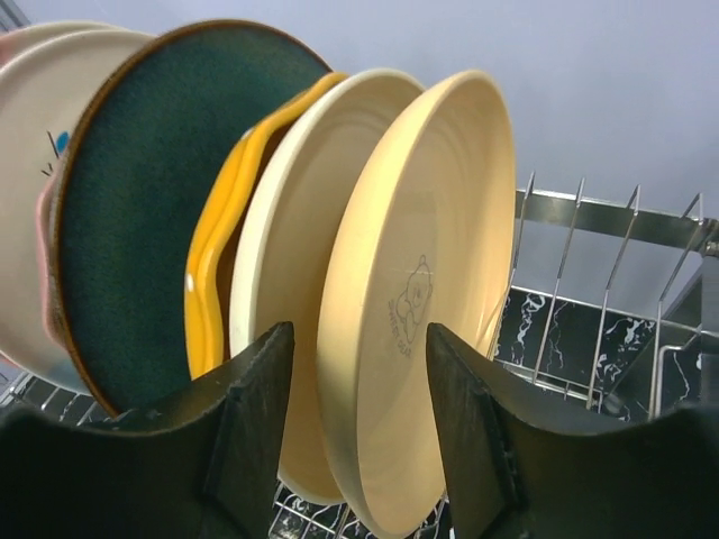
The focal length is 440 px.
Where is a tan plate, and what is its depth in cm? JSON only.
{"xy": [422, 249], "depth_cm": 20.7}
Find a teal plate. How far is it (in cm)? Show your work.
Pixel: (155, 135)
Opposite edges: (80, 371), (238, 20)
Size in pixels = sqrt((238 - 80)^2 + (371 - 20)^2) = 385 px
Physical size: about 15.5 cm
Depth = focal length * physical size / size in pixels = 440 * 15.5 / 385 = 17.7 cm
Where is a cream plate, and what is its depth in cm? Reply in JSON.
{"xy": [298, 167], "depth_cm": 14.6}
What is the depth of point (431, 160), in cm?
18.9
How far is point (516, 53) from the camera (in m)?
0.388
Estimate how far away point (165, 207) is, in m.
0.184
